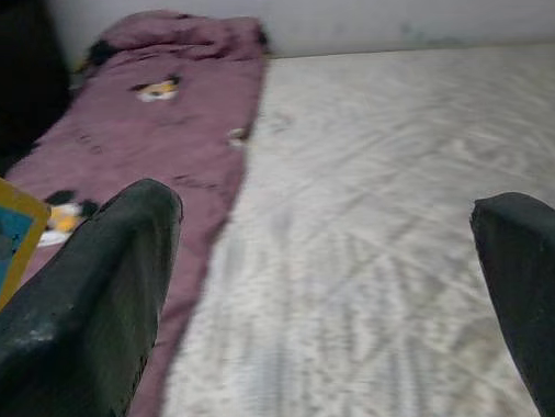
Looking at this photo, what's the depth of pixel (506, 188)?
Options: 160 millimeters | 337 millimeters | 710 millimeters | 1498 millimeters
710 millimeters

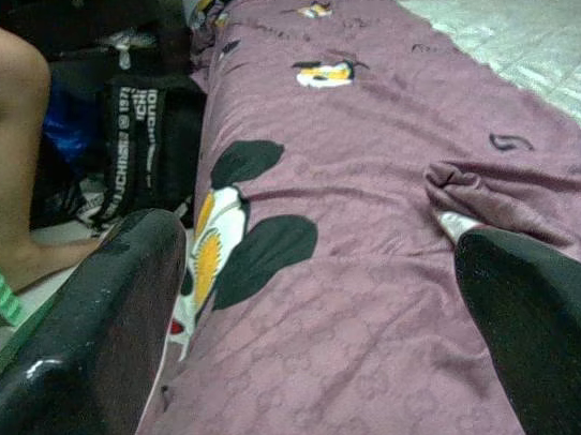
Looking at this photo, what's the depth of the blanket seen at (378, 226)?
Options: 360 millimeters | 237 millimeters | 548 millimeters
360 millimeters

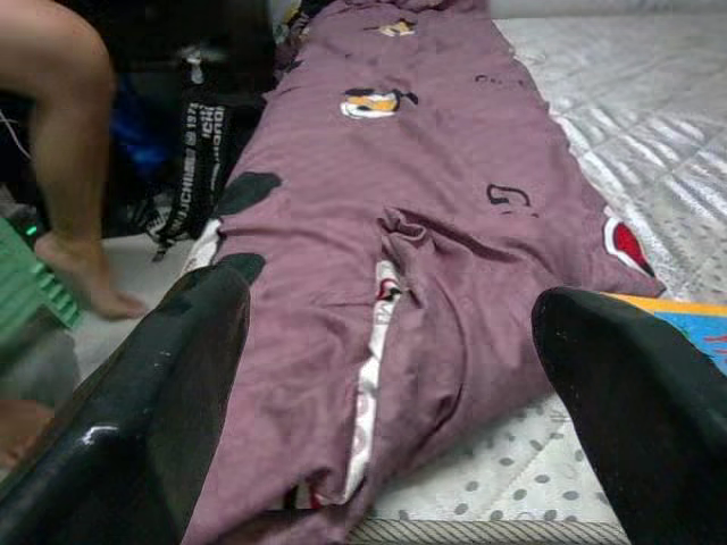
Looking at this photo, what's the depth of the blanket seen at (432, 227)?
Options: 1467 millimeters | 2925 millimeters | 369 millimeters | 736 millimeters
369 millimeters

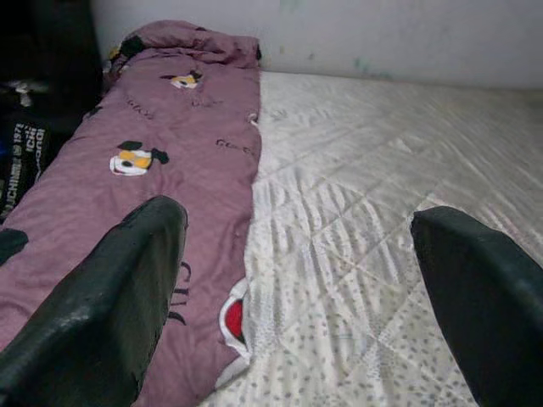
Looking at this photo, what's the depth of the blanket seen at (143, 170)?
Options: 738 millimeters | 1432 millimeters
738 millimeters

